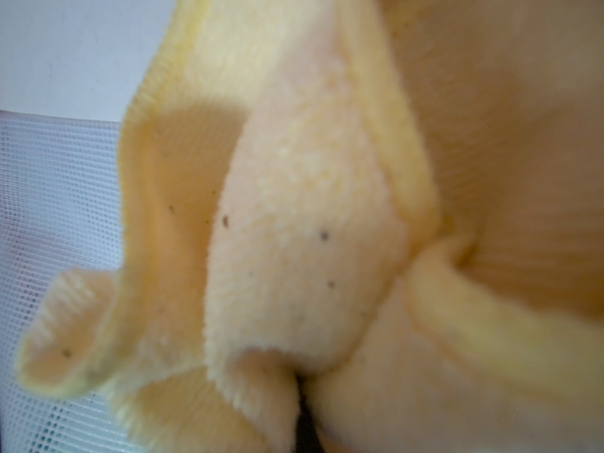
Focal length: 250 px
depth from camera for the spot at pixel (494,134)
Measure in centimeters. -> approx. 7 cm
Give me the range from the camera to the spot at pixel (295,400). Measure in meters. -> approx. 0.07 m
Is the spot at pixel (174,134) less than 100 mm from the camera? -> yes
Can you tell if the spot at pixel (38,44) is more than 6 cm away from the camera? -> yes
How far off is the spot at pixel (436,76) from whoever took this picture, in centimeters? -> approx. 7 cm
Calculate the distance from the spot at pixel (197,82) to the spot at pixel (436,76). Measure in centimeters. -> approx. 7 cm
